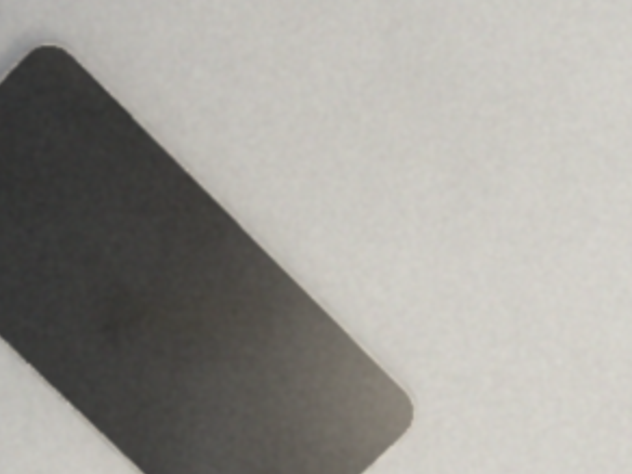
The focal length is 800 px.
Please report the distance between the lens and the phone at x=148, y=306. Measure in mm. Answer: That's 224 mm.
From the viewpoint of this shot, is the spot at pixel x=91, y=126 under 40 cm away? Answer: Yes
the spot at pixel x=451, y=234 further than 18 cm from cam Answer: Yes
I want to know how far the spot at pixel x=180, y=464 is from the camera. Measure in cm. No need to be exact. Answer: Somewhere near 23 cm.
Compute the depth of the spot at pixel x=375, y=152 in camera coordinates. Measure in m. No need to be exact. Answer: About 0.24 m from the camera.
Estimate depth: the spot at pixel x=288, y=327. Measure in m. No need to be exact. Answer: I'd estimate 0.23 m.
